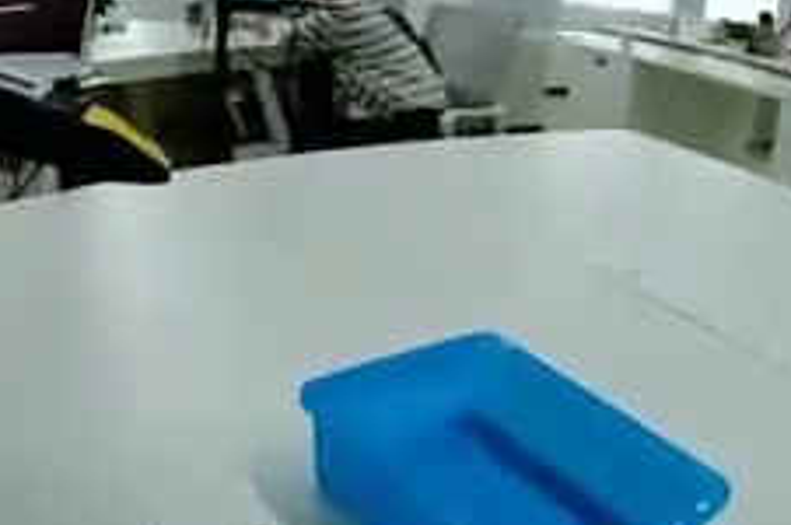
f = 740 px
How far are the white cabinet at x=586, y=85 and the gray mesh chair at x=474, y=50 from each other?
Around 1257 mm
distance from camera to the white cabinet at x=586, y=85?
Around 3318 mm
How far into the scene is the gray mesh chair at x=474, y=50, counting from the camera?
Around 2270 mm
